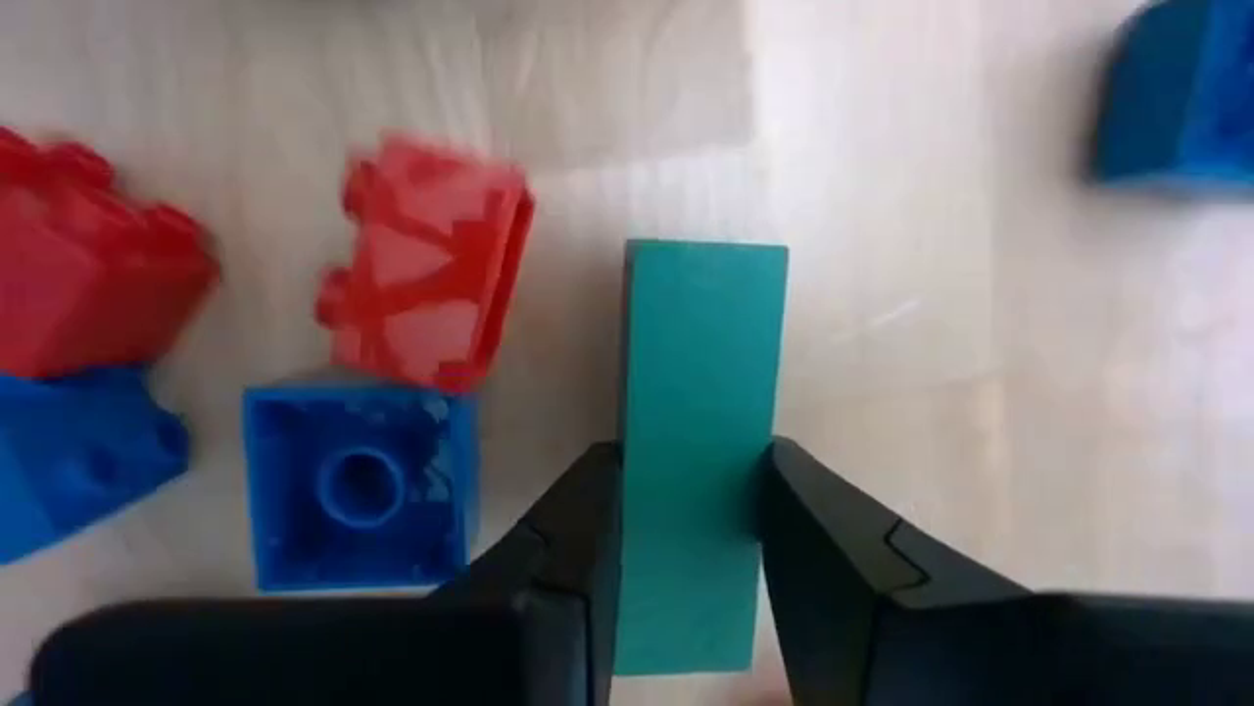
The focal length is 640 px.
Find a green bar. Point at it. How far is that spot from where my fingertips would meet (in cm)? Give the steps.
Where the fingertips would meet: at (692, 464), depth ~ 10.9 cm
Green bar: at (708, 287), depth ~ 9.4 cm
Forward = object depth - fingertip depth = 9.4 - 10.9 = -1.5 cm
Right of the fingertips ~ 0.1 cm
Down from the fingertips ~ -2.9 cm
Total distance = sqrt(forward**2 + right**2 + down**2) = sqrt((-1.5)**2 + 0.1**2 + (-2.9)**2) = 3.3 cm
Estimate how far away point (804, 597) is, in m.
0.08
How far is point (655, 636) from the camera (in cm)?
10.1
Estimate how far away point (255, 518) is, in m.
0.10
